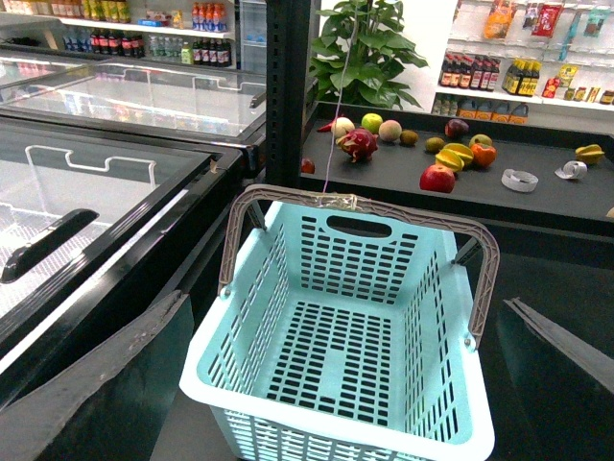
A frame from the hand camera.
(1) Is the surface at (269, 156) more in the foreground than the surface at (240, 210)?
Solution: no
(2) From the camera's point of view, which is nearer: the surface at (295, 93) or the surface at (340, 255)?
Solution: the surface at (340, 255)
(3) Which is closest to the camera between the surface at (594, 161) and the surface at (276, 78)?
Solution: the surface at (276, 78)
